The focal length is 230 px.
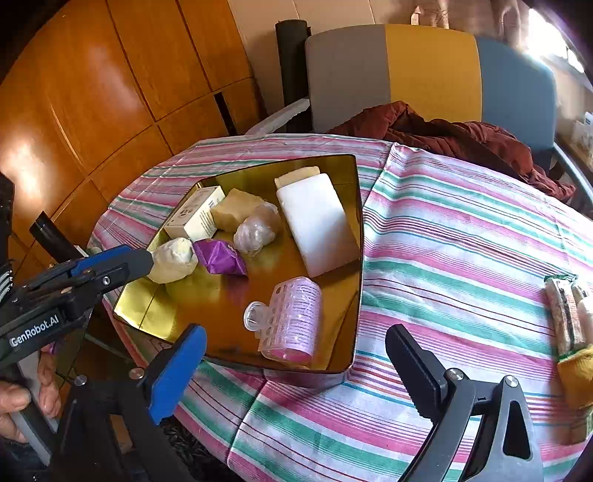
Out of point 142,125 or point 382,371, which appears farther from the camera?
point 142,125

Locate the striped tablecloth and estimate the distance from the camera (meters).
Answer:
(463, 241), 0.219 meters

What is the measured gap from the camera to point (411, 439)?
0.387 ft

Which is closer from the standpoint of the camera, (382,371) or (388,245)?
(382,371)

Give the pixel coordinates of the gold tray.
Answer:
(355, 222)

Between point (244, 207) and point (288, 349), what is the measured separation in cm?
21.4

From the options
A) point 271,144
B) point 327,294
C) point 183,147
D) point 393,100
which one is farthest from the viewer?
point 183,147

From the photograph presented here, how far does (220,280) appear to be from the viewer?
270 millimetres

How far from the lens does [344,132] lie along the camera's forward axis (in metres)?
0.524

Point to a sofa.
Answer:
(426,70)

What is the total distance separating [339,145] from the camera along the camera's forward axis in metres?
0.422

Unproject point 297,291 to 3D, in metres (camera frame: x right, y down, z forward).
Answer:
(0.002, 0.025, 0.185)

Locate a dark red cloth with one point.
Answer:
[463,136]

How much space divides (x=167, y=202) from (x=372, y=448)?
582 millimetres

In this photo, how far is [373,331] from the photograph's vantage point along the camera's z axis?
0.186 m

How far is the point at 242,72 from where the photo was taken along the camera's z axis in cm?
101.2

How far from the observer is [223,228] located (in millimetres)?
324

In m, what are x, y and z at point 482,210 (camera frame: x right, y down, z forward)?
(0.269, -0.073, 0.241)

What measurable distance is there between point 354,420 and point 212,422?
0.126 metres

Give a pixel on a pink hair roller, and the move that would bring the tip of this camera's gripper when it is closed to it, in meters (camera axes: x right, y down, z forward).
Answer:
[292, 318], offset (-0.003, 0.007, 0.038)

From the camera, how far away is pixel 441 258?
0.214 metres

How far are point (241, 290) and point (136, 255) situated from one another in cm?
14.3
